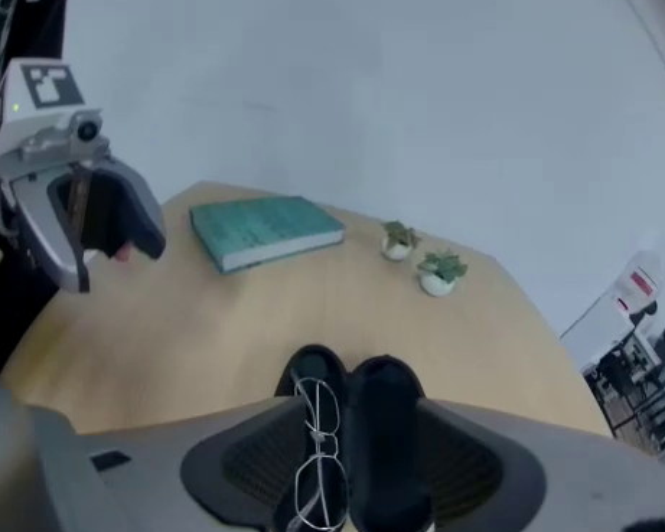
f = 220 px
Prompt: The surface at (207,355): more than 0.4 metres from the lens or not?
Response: No.

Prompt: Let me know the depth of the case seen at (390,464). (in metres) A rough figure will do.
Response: 0.14 metres.

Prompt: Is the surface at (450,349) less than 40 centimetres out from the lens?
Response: Yes.

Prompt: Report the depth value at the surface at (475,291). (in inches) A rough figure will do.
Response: 17 inches.

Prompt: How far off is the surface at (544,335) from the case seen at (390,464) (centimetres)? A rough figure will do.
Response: 53 centimetres.

